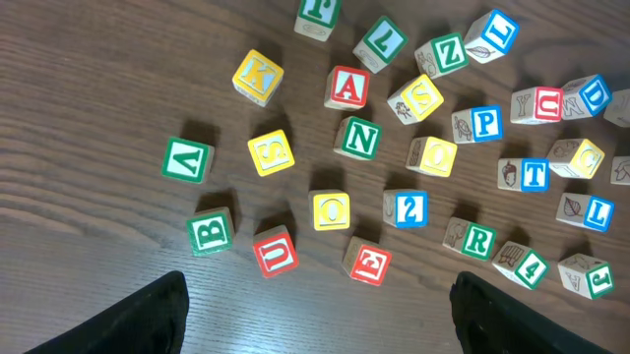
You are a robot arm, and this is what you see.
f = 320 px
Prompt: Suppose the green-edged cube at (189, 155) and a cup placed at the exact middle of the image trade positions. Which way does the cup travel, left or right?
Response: Left.

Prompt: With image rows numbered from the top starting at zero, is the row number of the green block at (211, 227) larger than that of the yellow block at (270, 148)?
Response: Yes.

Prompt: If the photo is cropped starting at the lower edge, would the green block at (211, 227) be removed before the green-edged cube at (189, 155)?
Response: Yes.

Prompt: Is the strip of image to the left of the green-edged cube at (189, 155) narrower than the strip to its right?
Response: Yes.

